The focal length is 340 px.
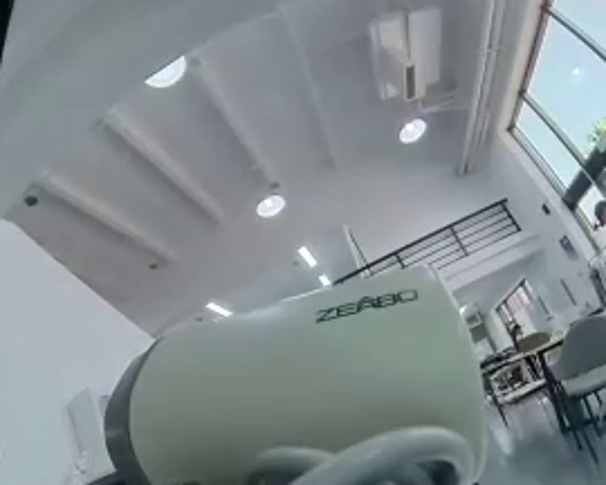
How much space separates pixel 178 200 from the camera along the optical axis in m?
6.496

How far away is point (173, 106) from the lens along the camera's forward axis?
16.982ft

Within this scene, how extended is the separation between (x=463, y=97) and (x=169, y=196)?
5256mm

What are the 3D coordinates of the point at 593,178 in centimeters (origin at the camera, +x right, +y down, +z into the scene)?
(395.8, -123.3, 403.8)

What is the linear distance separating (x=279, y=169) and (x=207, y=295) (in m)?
2.952

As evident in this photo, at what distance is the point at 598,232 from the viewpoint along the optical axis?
4.247 meters

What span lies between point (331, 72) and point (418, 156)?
2.712 metres

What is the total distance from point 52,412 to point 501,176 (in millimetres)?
7189

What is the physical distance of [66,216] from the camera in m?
5.341

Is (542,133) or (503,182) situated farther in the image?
(503,182)

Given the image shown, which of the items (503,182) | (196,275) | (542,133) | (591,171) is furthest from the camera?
(196,275)

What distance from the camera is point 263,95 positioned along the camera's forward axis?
545.0 centimetres

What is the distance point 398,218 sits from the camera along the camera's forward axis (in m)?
6.817

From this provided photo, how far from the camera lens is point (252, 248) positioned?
7519mm

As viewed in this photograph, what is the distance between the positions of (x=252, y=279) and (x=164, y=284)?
1.881 metres

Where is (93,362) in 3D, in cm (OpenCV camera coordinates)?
(-177.8, 86.6, 251.4)

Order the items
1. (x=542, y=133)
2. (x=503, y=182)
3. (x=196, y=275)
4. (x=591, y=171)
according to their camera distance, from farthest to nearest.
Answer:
(x=196, y=275)
(x=503, y=182)
(x=542, y=133)
(x=591, y=171)

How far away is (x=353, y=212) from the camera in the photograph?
7214mm

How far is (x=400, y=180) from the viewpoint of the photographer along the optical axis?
7.127m

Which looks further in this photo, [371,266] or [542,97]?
[371,266]

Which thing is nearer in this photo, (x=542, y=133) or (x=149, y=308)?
(x=542, y=133)

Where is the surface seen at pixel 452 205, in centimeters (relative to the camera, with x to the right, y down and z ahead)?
(287.8, -85.1, 656.2)

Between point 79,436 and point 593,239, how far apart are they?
6.751 metres
